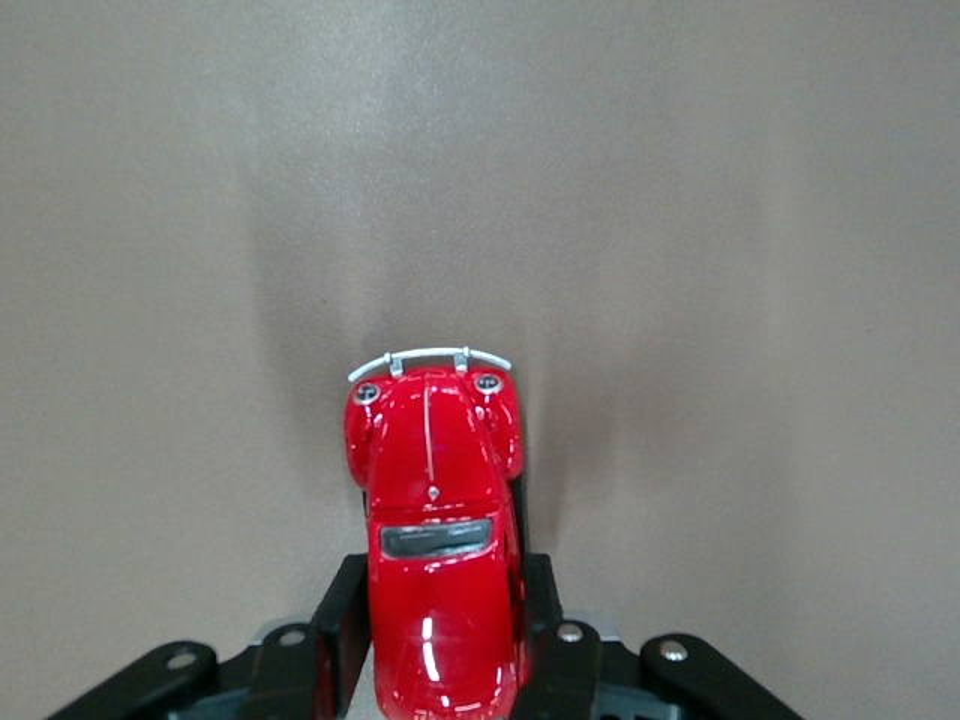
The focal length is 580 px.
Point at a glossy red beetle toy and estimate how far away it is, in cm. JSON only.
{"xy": [431, 426], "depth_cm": 13.7}
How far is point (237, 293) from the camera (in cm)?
15.9
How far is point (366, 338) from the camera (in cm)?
16.1
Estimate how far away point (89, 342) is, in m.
0.16
